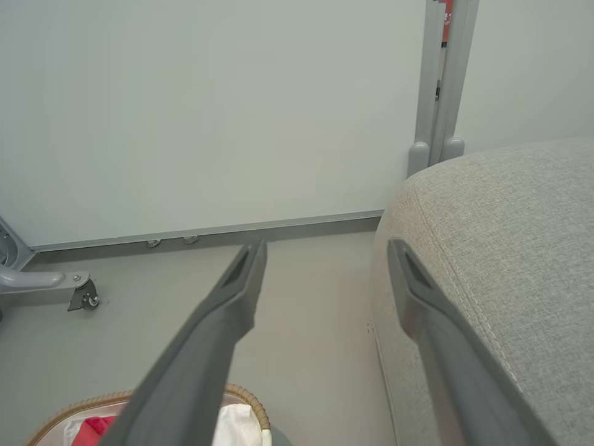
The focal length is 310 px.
whether the post at <430, 87> is farther from the viewer than the point at <341, 288>
A. Yes B. No
B
whether the seat at <569, 248> is farther from the viewer than the point at <270, 277>
A. No B. Yes
A
whether the point at <491, 31> is farther from the viewer than the point at <180, 211>
A. Yes B. No
B
whether the point at <146, 129> is farther from the viewer than the point at <213, 394>
A. Yes B. No
A
What is the distance between the camera and the point at <439, 355>?
A. 5.4 in B. 2.6 in
B
How far do you reckon the seat at <569, 248> is from the point at <270, 277>?
A. 21.8 in B. 10.1 in C. 14.8 in
A
